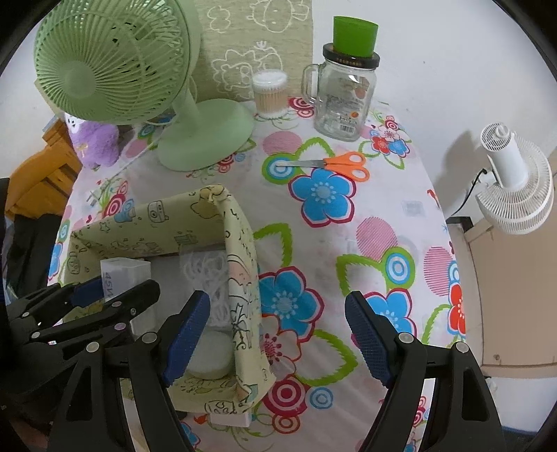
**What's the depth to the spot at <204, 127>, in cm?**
29.4

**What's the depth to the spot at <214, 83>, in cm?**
31.4

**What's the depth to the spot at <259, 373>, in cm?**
13.0

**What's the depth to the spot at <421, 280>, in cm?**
20.9

